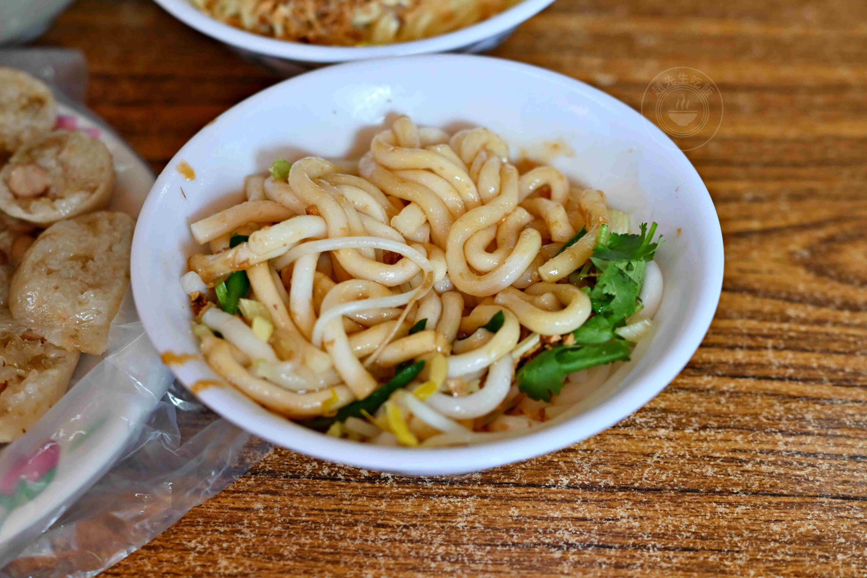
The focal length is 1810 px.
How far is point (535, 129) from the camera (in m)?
0.475
